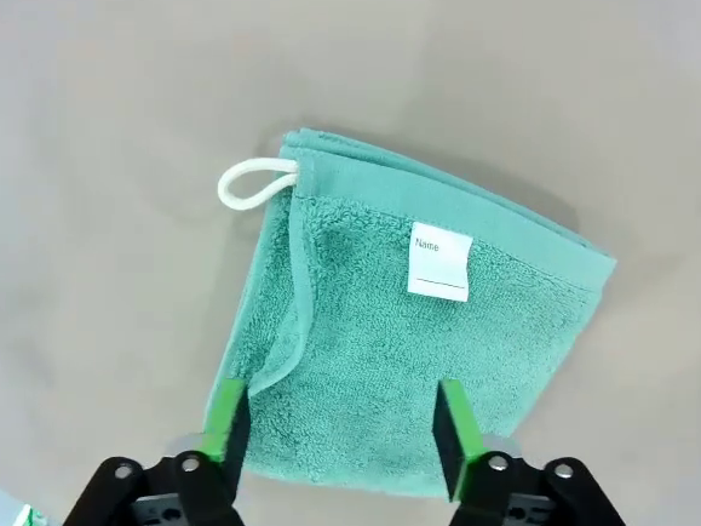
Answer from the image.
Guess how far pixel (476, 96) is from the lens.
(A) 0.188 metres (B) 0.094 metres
(A)
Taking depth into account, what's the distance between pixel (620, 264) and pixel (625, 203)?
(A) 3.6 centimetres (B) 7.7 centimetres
(A)
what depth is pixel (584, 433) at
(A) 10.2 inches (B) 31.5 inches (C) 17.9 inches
(A)
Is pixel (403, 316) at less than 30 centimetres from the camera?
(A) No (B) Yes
(B)
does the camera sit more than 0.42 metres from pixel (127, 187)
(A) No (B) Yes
(A)
